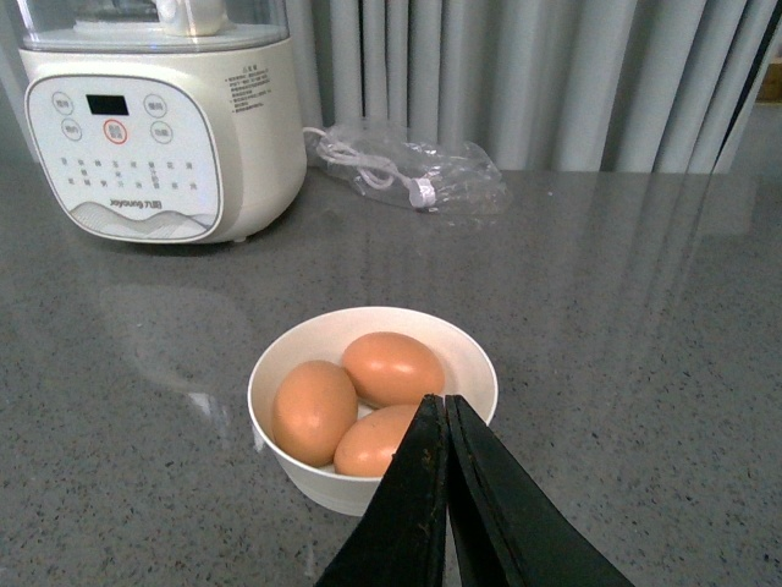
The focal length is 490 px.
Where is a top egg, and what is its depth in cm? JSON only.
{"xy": [392, 369], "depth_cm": 25.0}
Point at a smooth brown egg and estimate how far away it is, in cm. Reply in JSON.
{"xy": [315, 402], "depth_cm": 22.6}
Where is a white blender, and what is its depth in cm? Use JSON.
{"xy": [161, 103], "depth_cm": 35.1}
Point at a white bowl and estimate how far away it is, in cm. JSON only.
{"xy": [321, 336], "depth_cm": 27.0}
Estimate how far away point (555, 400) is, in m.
0.286
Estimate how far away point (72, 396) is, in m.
0.288
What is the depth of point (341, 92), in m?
0.607
